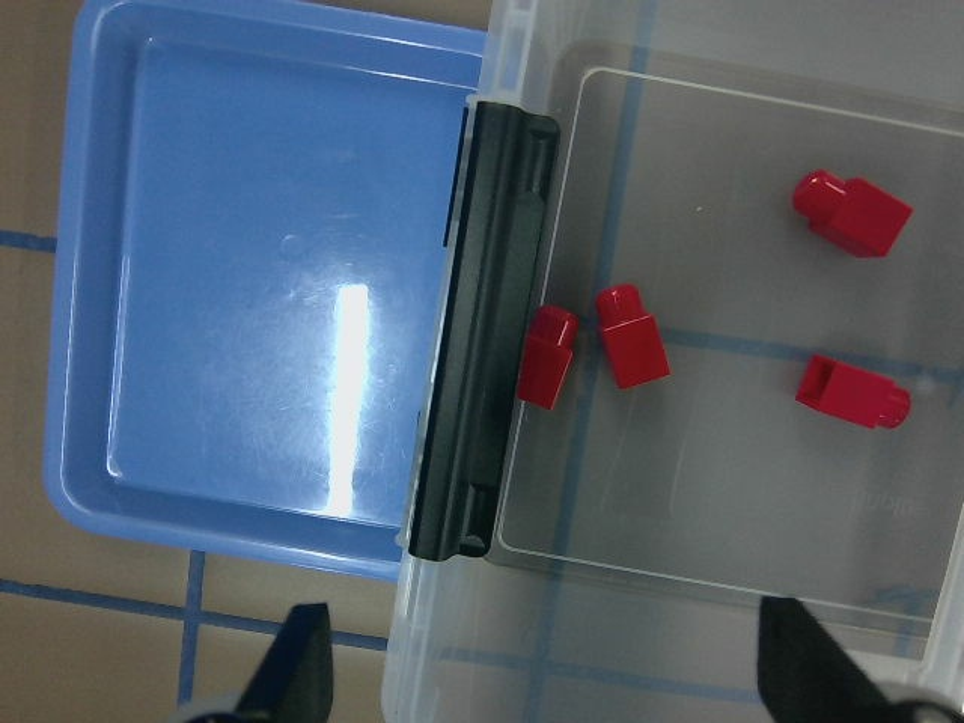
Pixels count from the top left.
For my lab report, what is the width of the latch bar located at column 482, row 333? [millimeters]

33 millimeters.

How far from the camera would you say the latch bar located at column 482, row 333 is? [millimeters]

273 millimeters.

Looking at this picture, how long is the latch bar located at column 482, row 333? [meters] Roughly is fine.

0.18 meters.

